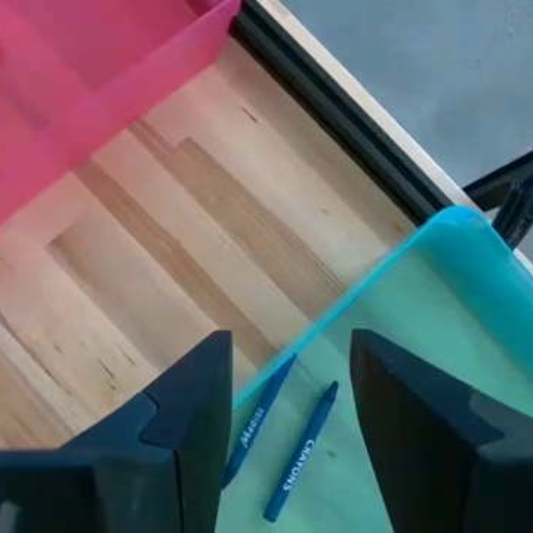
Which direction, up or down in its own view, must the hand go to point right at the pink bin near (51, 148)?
Up.
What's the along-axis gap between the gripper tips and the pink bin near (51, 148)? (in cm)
16.5 cm.
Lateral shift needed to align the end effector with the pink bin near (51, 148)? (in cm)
Left: 11.9 cm.
